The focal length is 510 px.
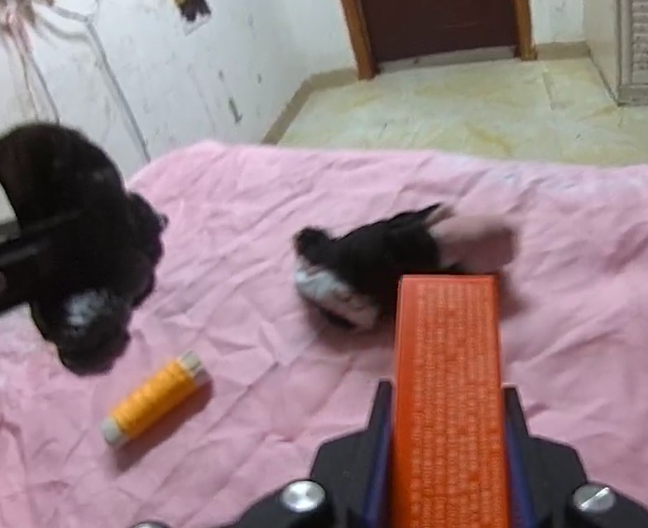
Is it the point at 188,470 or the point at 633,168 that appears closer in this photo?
the point at 188,470

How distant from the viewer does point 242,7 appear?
1995 millimetres

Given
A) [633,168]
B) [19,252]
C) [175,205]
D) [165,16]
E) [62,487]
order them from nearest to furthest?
[19,252]
[62,487]
[633,168]
[175,205]
[165,16]

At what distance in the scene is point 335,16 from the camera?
2375mm

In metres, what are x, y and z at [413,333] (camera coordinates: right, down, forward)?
(0.020, 0.016, 0.114)

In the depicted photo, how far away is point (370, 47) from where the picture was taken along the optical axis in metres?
2.457

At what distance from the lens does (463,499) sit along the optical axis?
0.088 meters

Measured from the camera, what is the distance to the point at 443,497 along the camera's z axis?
8.9 cm

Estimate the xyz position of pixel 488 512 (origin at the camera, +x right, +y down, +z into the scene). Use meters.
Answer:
(0.029, 0.048, 0.085)

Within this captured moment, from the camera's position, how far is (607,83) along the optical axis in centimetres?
182.3

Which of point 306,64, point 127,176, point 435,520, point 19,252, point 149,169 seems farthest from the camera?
point 306,64

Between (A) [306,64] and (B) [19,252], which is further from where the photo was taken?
(A) [306,64]

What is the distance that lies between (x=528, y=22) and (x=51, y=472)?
8.303 feet

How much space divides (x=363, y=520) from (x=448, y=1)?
2563 mm

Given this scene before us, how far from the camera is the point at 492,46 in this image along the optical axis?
90.23 inches

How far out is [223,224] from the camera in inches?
12.35

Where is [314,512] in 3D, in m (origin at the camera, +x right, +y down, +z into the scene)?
(-0.003, 0.040, 0.076)

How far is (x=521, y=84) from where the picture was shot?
2.040 m

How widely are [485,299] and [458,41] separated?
255.8cm

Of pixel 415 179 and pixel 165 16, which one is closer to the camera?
pixel 415 179

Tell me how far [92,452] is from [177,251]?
5.37 inches

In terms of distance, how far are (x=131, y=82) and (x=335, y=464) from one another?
1.524 meters

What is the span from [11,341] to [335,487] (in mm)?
317
